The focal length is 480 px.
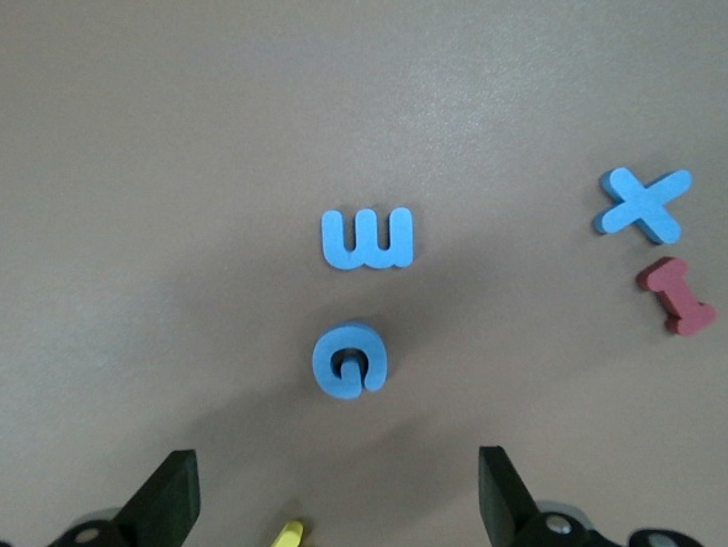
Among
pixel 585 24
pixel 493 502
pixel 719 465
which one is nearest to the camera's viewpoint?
pixel 493 502

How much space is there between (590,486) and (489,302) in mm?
98

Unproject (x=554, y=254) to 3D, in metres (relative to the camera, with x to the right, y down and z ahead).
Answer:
(0.079, -0.008, 0.197)

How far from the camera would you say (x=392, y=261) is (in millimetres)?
193

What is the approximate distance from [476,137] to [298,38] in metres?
0.080

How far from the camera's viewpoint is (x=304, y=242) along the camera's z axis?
20.0 cm

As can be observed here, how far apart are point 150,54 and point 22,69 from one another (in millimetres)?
53

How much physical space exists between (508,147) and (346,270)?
8.2cm

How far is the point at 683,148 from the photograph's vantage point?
7.44 inches

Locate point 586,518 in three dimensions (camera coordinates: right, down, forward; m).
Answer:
(0.102, 0.111, 0.212)

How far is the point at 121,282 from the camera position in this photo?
0.671 feet

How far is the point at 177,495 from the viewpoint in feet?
0.436

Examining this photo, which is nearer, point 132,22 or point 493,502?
point 493,502

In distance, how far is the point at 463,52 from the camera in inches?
7.37

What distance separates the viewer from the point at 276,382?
0.208 meters

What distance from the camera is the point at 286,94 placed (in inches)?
7.55

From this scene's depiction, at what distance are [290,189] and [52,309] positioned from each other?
11.7 centimetres

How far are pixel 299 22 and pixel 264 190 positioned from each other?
0.219 ft

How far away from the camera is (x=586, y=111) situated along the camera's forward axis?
188 millimetres

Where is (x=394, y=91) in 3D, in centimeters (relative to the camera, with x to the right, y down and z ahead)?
(1.2, -7.2, 19.0)

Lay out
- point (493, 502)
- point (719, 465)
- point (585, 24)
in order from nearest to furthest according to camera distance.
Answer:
point (493, 502), point (585, 24), point (719, 465)

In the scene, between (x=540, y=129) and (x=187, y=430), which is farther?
(x=187, y=430)

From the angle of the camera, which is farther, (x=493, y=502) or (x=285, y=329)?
(x=285, y=329)
